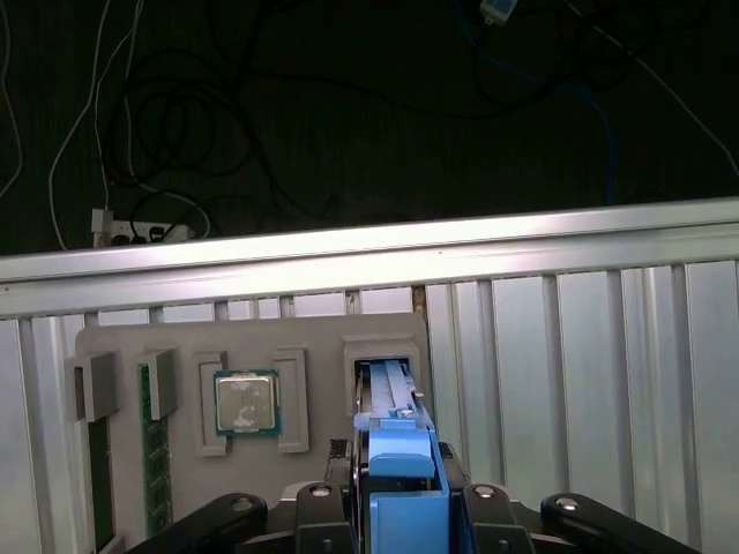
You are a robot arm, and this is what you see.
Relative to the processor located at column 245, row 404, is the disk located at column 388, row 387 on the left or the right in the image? right
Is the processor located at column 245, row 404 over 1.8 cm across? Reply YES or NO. YES
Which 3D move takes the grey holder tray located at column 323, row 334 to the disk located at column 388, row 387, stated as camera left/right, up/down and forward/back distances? right 3.5 cm; down 1.3 cm; back 8.2 cm
